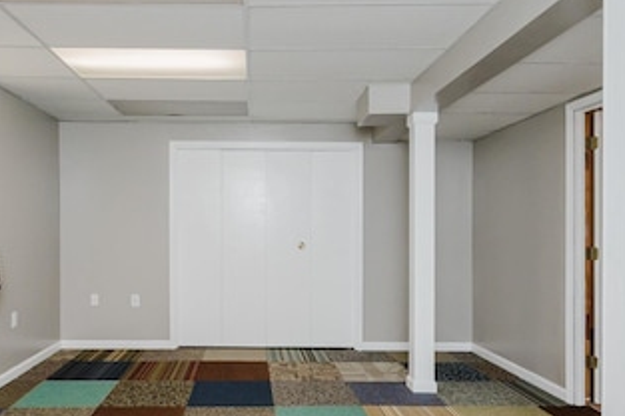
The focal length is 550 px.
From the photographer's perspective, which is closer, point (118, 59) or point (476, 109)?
point (118, 59)

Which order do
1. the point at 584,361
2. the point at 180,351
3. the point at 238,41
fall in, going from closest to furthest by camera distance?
the point at 238,41 → the point at 584,361 → the point at 180,351

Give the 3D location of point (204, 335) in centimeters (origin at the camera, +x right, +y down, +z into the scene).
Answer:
(-113, 131, 550)

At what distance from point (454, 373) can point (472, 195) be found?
1921 millimetres

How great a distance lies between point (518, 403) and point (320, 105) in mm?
2785

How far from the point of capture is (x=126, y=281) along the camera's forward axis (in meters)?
5.33

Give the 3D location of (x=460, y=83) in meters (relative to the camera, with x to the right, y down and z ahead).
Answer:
(0.85, -0.73, 3.59)

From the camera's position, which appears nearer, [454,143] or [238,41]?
[238,41]

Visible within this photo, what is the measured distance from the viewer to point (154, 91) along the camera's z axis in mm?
4325

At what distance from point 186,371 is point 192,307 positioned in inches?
39.3

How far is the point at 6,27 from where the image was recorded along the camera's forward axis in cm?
290

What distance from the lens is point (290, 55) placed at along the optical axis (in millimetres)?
3551

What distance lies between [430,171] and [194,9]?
2201mm

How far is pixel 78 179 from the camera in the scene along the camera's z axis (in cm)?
532

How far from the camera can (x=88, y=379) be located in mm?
4187

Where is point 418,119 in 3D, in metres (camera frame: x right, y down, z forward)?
(0.73, -0.63, 4.29)

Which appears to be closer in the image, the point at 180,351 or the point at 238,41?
the point at 238,41

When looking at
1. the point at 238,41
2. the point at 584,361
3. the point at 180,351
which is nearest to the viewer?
the point at 238,41

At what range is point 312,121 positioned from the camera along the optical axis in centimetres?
559

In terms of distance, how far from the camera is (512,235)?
523 centimetres

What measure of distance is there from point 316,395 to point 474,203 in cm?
287

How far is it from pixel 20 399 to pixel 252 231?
2752mm

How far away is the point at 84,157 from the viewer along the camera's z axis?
534 centimetres
